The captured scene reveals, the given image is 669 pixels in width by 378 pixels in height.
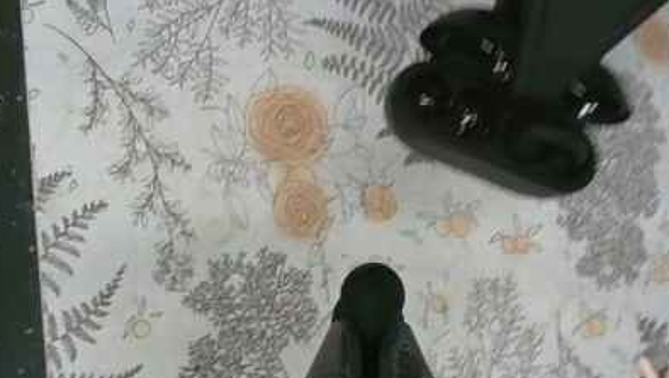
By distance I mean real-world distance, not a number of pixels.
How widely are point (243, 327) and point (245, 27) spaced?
144 mm

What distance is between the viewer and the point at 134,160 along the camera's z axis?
1.089 feet

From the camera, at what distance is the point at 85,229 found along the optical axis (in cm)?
31.8

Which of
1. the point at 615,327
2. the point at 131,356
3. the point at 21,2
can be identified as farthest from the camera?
the point at 615,327

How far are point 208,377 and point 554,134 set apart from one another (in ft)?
0.614

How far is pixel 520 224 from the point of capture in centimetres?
38.2

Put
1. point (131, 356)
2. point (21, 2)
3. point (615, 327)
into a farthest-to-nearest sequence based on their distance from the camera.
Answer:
point (615, 327), point (21, 2), point (131, 356)

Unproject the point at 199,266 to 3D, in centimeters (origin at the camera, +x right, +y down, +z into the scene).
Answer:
(-5.9, 3.5, 32.8)

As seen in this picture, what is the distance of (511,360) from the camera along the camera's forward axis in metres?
0.361

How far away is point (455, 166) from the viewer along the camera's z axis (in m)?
0.222

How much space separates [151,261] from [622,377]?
24.9 cm

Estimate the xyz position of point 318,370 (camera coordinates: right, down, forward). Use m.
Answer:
(-0.002, 0.028, 0.112)

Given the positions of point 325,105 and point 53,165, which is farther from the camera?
point 325,105

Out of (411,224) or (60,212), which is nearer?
(60,212)

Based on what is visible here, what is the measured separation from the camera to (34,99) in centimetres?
32.6

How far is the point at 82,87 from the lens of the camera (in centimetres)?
33.3

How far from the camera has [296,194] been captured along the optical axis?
349mm

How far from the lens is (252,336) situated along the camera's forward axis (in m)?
0.327

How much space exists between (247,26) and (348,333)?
0.257 meters

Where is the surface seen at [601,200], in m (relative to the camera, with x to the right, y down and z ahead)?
(0.149, 0.007, 0.402)

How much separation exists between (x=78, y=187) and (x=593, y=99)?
217 millimetres

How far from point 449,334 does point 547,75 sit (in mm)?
190
